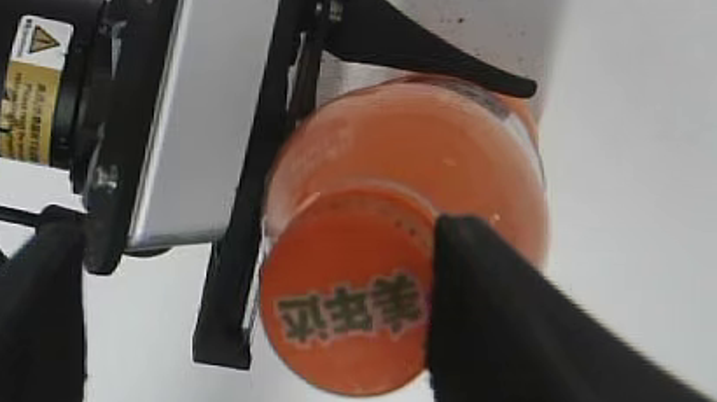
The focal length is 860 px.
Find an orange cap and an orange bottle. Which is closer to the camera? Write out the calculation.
Orange cap: at (347, 277), depth ≈ 12.8 cm
Orange bottle: at (406, 152), depth ≈ 16.5 cm
Comparison: 12.8 < 16.5
Closer to the camera: orange cap
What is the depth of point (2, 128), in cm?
25.2
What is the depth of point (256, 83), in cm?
19.2
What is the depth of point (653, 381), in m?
0.079
